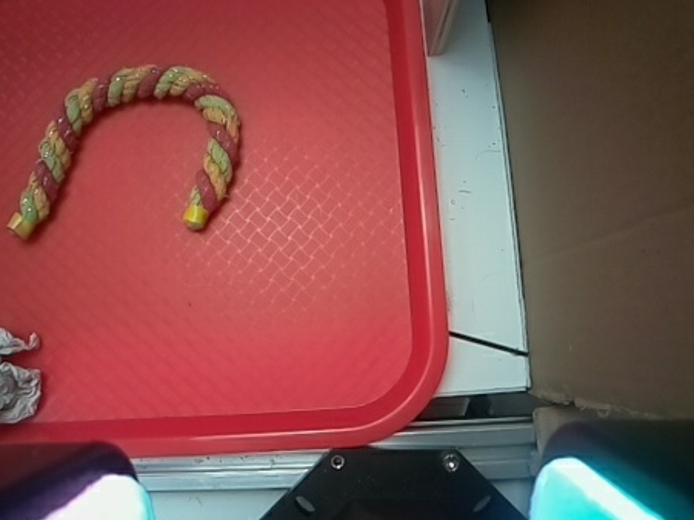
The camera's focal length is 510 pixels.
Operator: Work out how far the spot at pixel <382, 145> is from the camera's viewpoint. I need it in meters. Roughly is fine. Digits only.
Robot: 0.31
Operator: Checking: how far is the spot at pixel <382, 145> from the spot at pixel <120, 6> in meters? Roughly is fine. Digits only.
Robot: 0.19
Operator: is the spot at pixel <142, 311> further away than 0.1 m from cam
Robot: yes
